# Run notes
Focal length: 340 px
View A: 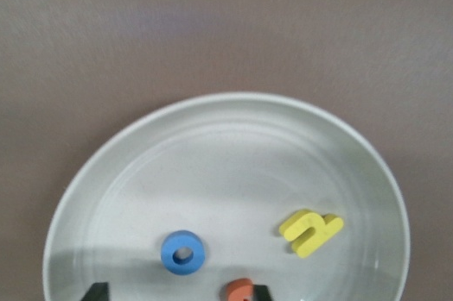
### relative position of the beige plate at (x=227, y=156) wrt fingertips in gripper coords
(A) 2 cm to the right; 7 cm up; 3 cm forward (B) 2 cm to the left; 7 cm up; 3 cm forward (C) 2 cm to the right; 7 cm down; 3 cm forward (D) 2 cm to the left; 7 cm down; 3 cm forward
(A) 2 cm to the right; 7 cm up; 3 cm forward

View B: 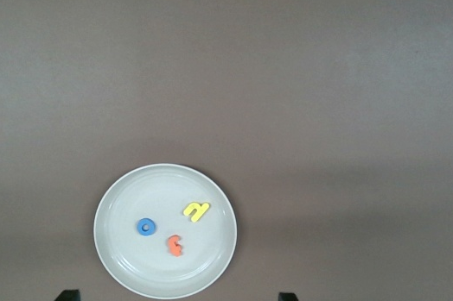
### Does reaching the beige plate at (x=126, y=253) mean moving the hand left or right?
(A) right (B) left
(B) left

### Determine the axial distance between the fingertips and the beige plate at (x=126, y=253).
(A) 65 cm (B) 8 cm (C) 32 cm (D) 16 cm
(C) 32 cm

